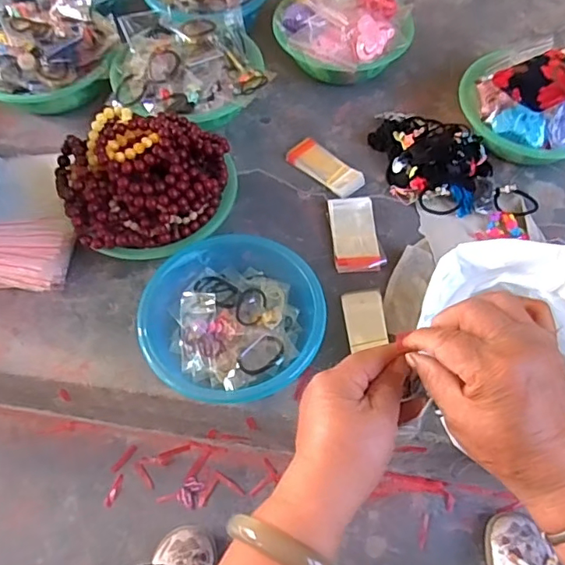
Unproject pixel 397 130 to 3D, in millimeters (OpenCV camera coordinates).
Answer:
(191, -248, 874)

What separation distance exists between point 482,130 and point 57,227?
25.52 inches

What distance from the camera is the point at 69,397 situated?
0.763 meters

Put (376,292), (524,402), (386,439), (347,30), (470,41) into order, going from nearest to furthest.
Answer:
(524,402)
(386,439)
(376,292)
(347,30)
(470,41)

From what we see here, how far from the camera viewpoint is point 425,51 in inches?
40.88

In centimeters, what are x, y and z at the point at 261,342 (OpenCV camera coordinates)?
(-2.6, 7.7, 66.7)

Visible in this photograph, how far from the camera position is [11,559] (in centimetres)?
75.7

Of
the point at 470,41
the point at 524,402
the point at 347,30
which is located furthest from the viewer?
the point at 470,41

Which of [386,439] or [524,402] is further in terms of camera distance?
[386,439]

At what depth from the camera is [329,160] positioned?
0.864m

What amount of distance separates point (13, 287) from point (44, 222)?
10.1 cm

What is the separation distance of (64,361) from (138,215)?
0.216m

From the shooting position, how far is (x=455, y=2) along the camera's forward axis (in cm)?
111.8

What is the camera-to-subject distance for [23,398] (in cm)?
79.2

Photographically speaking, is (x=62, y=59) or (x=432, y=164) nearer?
(x=432, y=164)

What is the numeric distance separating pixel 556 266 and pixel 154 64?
66.6 centimetres

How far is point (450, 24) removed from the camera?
1.081m

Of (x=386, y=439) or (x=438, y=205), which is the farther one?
(x=438, y=205)

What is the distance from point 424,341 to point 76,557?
678mm

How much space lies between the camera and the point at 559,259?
581 millimetres

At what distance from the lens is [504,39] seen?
1.053 metres

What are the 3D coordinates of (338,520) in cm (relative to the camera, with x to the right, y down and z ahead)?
(3.1, 13.3, 28.5)

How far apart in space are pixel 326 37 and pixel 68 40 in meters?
0.415
